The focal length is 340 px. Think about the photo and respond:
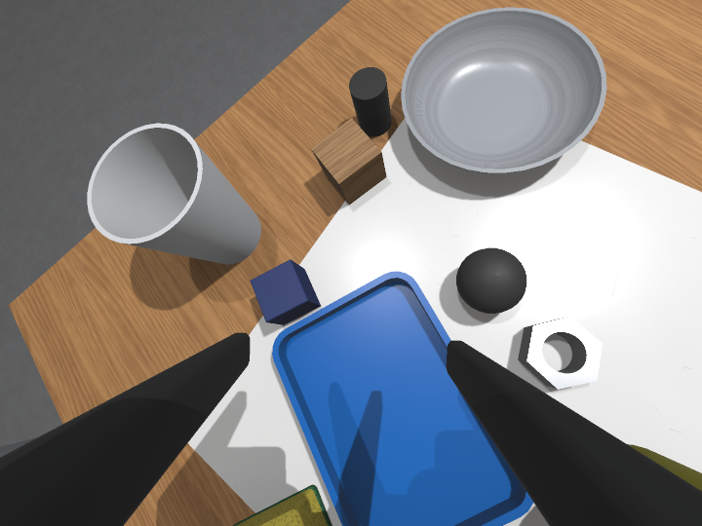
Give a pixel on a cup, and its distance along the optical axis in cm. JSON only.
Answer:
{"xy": [161, 189], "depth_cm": 25.0}

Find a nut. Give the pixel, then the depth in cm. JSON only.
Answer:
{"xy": [578, 345], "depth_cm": 21.2}

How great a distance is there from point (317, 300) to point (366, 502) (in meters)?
0.14

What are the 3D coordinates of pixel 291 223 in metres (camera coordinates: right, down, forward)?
(-0.050, -0.033, 0.287)

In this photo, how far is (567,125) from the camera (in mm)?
244

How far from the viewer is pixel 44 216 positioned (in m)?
1.43

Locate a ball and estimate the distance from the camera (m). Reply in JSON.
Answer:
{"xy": [491, 281], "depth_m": 0.203}

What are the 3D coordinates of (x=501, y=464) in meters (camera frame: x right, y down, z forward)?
(0.094, 0.126, 0.214)

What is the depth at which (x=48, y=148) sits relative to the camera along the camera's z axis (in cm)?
152.1

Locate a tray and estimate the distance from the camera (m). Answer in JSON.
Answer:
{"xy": [392, 414], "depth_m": 0.233}

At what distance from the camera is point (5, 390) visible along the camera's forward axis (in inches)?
49.92

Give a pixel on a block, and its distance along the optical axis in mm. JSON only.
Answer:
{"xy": [350, 161], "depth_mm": 245}

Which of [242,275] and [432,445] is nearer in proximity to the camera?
[432,445]

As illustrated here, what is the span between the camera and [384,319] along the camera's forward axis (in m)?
0.25

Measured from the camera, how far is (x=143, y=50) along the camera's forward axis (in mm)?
1551

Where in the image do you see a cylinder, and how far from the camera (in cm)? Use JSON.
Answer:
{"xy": [370, 100], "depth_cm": 24.9}

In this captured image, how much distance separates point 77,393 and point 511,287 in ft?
1.15

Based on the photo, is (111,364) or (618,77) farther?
(111,364)

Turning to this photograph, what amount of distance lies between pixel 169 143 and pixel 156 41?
178.9cm

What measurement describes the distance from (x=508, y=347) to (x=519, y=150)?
145 mm

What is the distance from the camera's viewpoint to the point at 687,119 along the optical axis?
246mm

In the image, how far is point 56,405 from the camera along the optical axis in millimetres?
290

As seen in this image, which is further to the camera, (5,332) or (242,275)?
(5,332)
